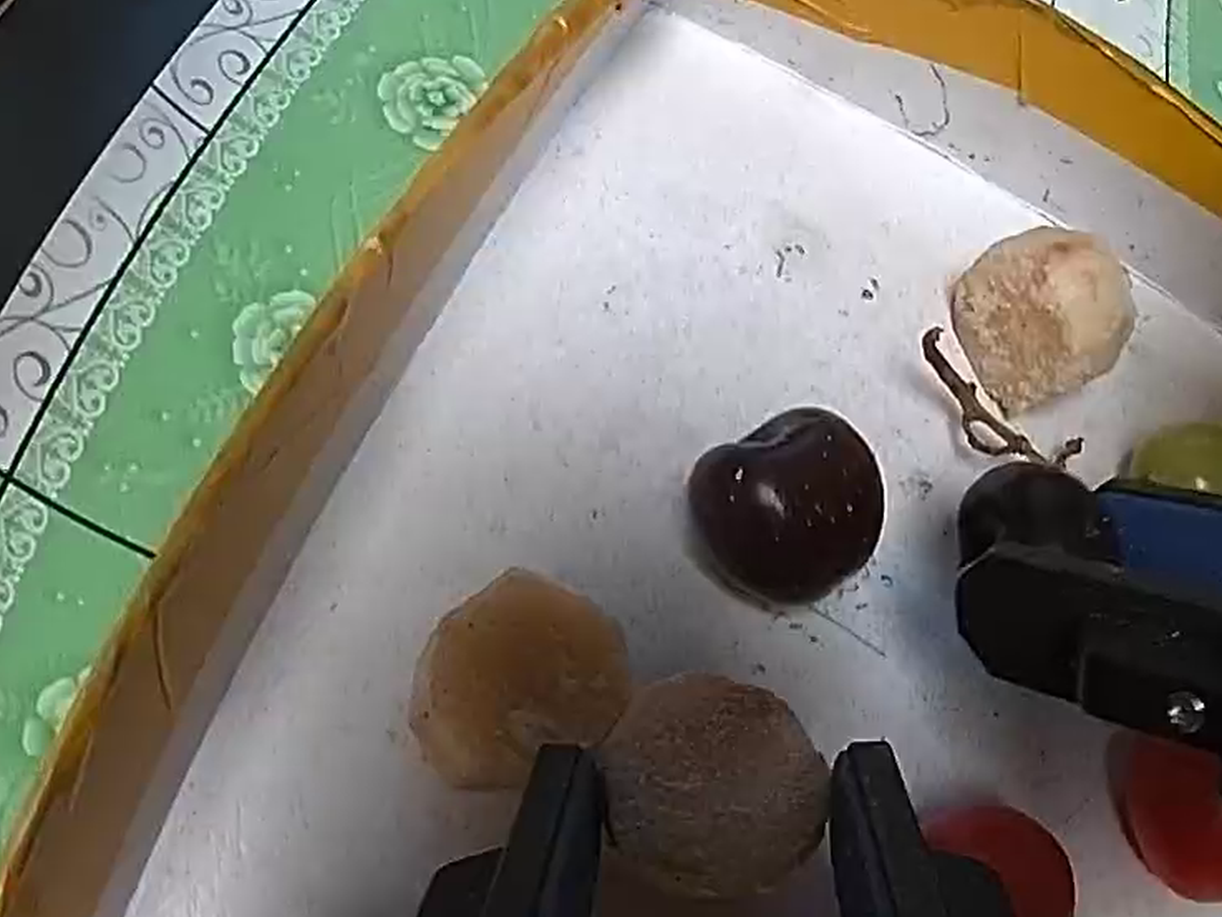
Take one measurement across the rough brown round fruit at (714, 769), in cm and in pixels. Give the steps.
Actual size: about 2.8 cm
Edge pixels: (714, 674), (714, 899)
Size in the image = 899 - 674 = 225 px
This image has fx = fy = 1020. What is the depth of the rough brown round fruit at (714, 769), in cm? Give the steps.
Depth = focal length * actual size / size in the image = 1020 * 2.8 / 225 = 12.7 cm
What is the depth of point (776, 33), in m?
0.196
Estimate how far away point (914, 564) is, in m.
0.172
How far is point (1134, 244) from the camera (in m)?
0.209
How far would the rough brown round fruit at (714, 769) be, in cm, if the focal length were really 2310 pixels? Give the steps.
Depth = focal length * actual size / size in the image = 2310 * 2.8 / 225 = 28.7 cm
